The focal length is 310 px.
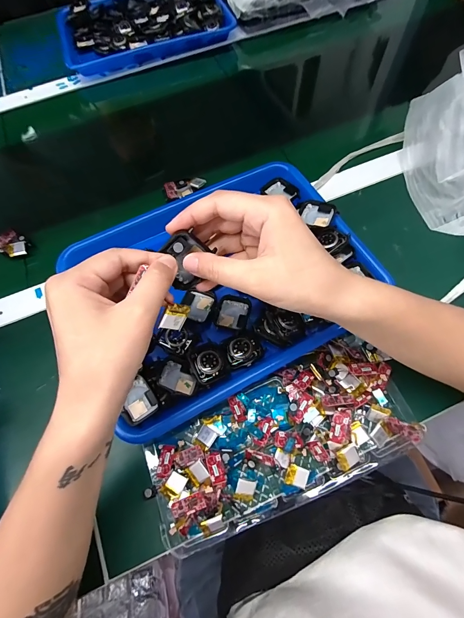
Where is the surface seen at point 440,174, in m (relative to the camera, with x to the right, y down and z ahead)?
(0.270, -0.174, 0.398)

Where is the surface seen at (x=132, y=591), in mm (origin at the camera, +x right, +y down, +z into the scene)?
(-220, 628, 684)

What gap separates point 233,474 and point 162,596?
2.058ft

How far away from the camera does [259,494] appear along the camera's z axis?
296 mm

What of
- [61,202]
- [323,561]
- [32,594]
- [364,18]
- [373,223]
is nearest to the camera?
[32,594]

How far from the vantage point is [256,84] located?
72.35 inches

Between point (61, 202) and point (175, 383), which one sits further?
point (61, 202)

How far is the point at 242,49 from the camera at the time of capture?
0.643 metres

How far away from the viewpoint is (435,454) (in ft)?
2.185

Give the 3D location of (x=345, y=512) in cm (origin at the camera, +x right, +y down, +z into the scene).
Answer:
(13.0, 23.4, 35.3)

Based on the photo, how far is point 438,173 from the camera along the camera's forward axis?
1.309 ft

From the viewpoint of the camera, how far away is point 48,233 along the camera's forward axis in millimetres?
1158

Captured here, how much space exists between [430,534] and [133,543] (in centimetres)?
26.2

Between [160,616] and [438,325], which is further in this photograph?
[160,616]

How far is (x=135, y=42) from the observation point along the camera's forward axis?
1.898 ft

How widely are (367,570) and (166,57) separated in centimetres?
80.5

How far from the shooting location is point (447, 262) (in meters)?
0.386

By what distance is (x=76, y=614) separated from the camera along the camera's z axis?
0.665 m

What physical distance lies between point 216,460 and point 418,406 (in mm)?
208

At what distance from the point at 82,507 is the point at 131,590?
69.1cm

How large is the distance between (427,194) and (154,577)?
0.916m

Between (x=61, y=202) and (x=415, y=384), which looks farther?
(x=61, y=202)

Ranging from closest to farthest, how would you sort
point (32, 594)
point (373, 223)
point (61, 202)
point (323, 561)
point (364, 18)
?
point (32, 594) → point (323, 561) → point (373, 223) → point (364, 18) → point (61, 202)
